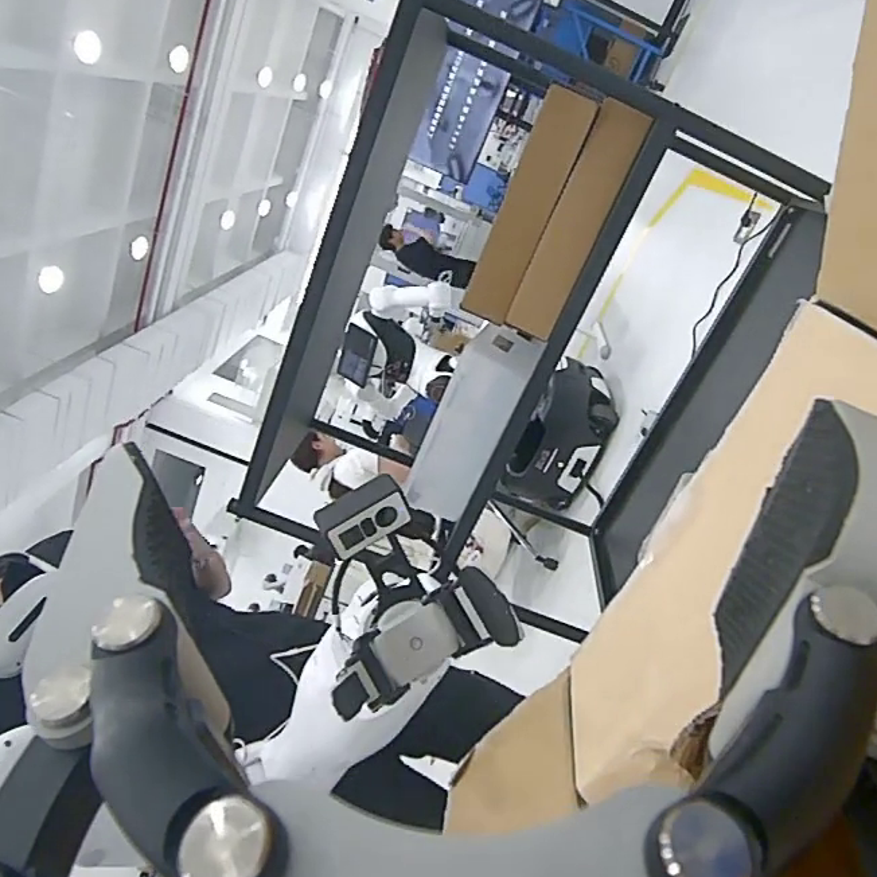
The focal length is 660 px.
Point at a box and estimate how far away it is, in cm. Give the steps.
Pixel: (568, 113)
Edge pixels: (478, 315), (576, 93)
Span in the image = sqrt((576 - 478)^2 + (315 - 93)^2) = 243 px
Real span: about 30.0 cm
Distance from the camera = focal length * real span / span in the image = 660 * 30.0 / 243 = 81.5 cm
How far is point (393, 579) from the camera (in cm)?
53.0
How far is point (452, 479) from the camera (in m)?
0.947
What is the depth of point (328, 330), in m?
0.989
